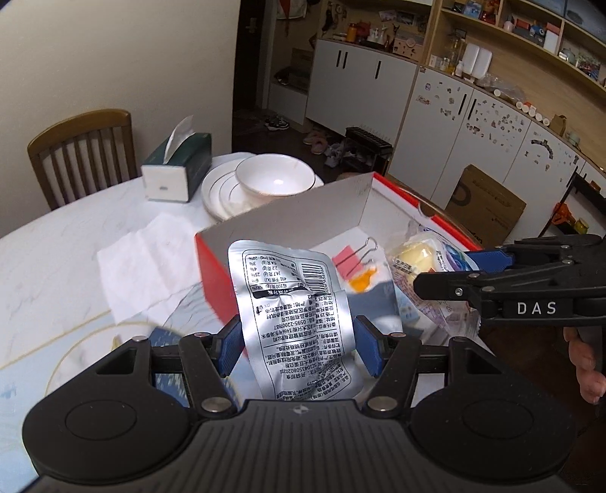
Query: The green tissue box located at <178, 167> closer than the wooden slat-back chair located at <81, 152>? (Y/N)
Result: Y.
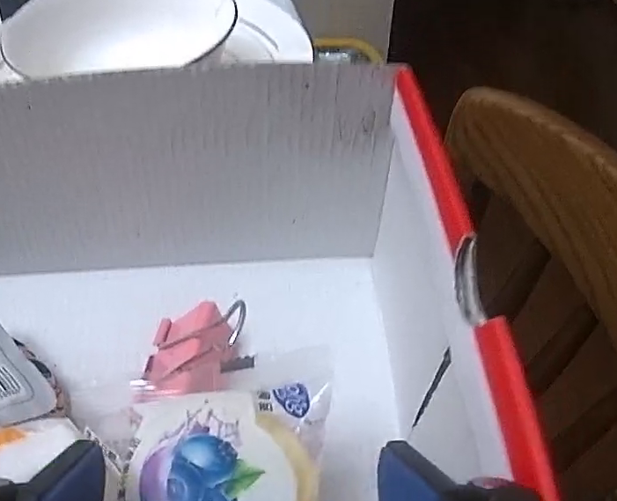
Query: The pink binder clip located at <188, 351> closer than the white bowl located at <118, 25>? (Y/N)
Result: Y.
